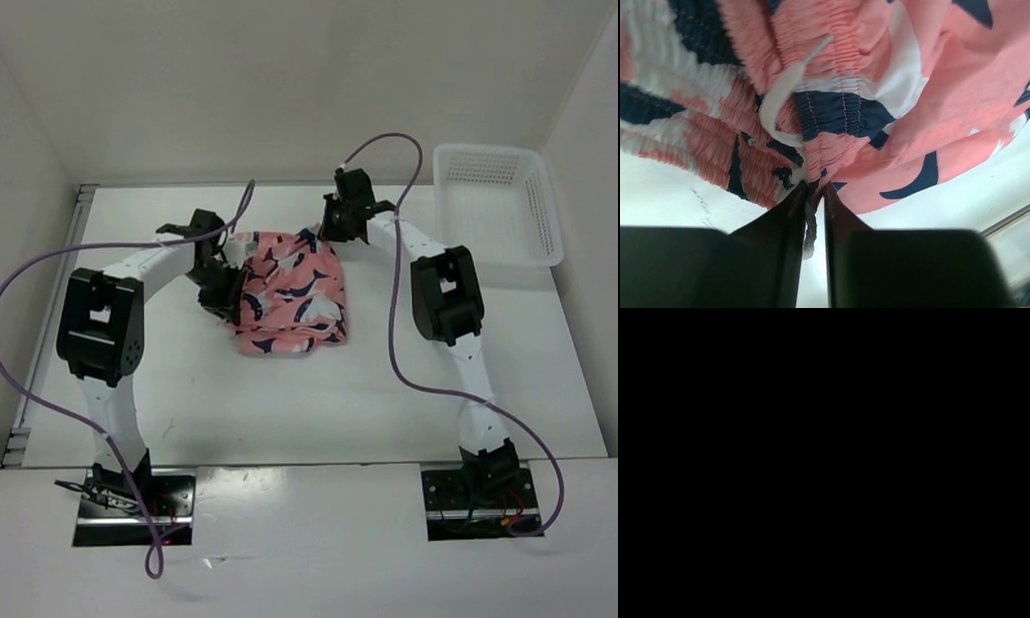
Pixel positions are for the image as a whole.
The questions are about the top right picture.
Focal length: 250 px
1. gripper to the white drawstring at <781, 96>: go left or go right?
Left
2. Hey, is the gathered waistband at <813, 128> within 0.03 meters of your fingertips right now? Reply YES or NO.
NO
